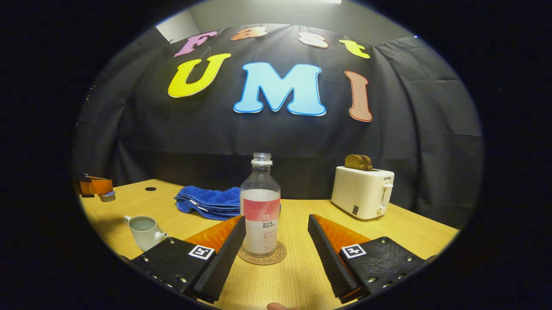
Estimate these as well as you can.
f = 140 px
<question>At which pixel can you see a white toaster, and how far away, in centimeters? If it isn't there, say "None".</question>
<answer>(362, 196), 30.9 cm</answer>
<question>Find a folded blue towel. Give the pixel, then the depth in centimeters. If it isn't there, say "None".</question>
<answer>(207, 202), 32.5 cm</answer>
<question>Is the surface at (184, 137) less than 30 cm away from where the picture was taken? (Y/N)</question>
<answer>N.</answer>
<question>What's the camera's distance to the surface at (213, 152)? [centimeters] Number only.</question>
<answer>50.5</answer>
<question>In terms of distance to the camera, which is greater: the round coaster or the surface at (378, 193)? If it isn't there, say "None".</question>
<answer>surface at (378, 193)</answer>
